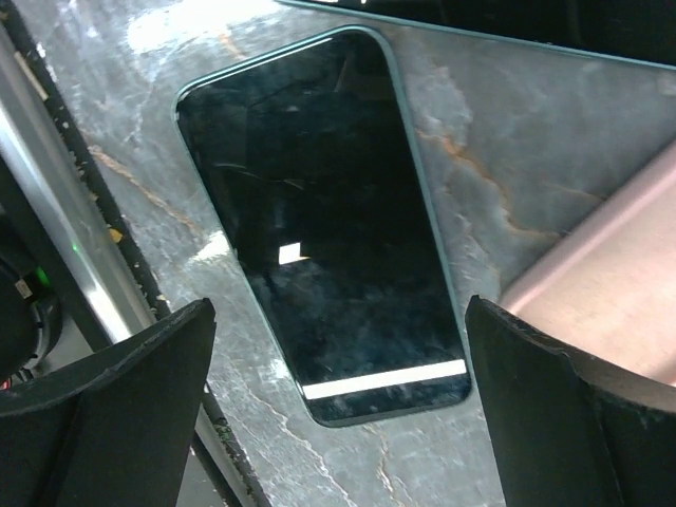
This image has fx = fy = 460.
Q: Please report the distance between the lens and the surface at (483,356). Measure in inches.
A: 5.2
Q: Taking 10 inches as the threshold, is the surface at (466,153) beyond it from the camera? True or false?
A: false
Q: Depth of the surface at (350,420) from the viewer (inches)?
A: 7.8
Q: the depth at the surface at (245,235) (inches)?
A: 6.4
